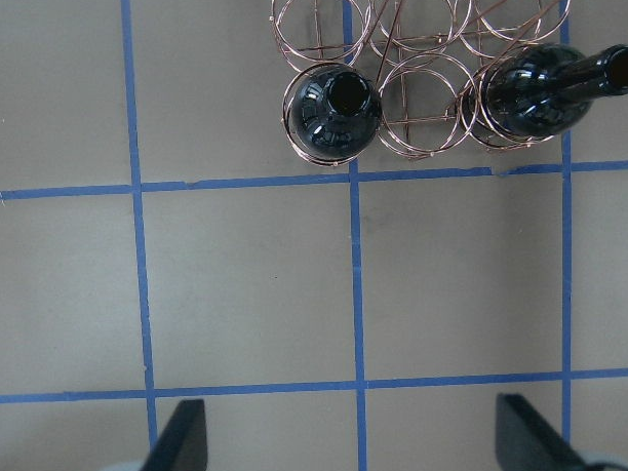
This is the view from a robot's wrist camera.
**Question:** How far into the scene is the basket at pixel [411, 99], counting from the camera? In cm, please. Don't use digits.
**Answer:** Fifty-two centimetres.

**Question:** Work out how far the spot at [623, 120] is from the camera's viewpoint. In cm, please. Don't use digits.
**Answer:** Fifty-two centimetres.

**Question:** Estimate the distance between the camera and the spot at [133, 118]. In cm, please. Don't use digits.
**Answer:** Fifty-three centimetres.

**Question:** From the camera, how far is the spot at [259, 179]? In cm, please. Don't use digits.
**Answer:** Fifty-three centimetres.

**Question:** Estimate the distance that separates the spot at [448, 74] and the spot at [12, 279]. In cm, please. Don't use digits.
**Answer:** Fifty-four centimetres.

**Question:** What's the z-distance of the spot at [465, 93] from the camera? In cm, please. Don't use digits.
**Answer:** Forty-eight centimetres.

